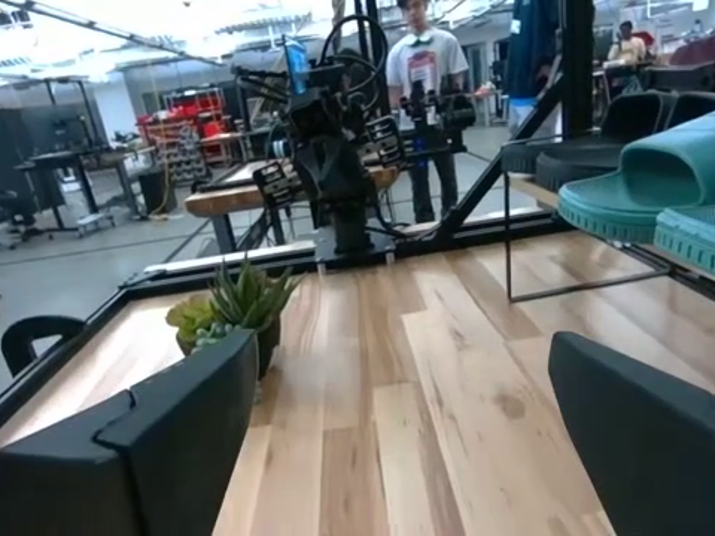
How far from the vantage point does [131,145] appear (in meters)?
5.214

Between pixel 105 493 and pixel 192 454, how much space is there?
0.021 meters

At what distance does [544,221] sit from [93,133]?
17.788ft

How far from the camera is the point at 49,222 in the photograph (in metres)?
5.579

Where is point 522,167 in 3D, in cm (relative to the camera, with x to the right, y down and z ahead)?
(15.2, -9.2, 43.9)

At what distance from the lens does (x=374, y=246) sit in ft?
2.528

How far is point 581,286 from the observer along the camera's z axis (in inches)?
22.54

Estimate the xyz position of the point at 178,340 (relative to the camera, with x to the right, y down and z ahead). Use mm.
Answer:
(-173, 70, 471)

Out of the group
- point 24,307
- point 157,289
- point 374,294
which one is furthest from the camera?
point 24,307

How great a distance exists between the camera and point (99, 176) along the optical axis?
18.072 ft

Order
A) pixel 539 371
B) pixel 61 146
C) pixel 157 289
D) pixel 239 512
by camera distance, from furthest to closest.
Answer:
pixel 61 146 > pixel 157 289 > pixel 539 371 > pixel 239 512

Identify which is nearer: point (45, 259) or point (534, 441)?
point (534, 441)

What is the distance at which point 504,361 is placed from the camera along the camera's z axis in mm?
452

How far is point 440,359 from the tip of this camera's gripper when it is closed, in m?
0.377

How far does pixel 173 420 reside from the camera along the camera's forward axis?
0.227ft

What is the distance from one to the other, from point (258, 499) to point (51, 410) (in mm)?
292

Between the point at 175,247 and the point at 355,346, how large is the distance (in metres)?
4.615

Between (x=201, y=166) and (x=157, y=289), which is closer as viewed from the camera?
(x=157, y=289)

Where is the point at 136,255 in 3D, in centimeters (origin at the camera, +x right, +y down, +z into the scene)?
(-213.9, -12.2, 472.3)

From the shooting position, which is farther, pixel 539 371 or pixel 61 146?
pixel 61 146

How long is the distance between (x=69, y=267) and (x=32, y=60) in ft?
6.770

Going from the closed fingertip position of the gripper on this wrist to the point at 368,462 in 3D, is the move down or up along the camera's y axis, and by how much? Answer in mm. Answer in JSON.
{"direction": "down", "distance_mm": 124}

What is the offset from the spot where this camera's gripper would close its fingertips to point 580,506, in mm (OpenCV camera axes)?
(124, 127, 180)

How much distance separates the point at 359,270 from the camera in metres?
0.759

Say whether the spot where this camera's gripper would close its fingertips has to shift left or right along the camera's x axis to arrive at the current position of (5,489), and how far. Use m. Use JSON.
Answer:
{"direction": "left", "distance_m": 0.043}

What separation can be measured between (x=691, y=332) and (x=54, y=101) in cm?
585.2

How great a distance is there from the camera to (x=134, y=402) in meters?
0.071
